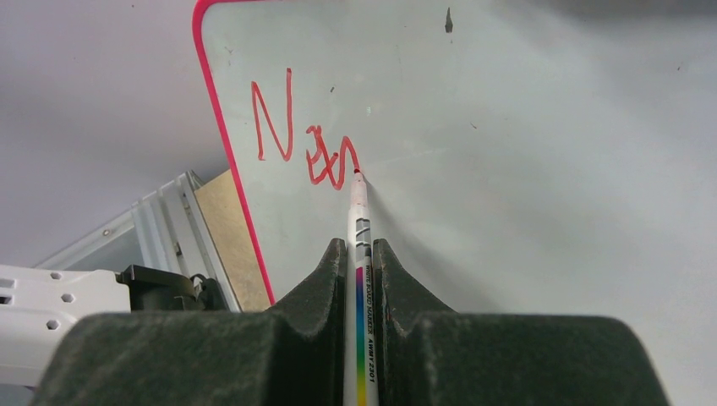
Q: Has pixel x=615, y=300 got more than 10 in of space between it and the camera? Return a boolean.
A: false
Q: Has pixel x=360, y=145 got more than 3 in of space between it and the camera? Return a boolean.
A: true
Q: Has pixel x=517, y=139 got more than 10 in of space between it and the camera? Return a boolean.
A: false
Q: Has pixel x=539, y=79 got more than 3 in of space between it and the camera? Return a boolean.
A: true
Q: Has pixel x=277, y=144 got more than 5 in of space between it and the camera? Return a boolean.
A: true
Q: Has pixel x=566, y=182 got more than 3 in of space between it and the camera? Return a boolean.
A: true
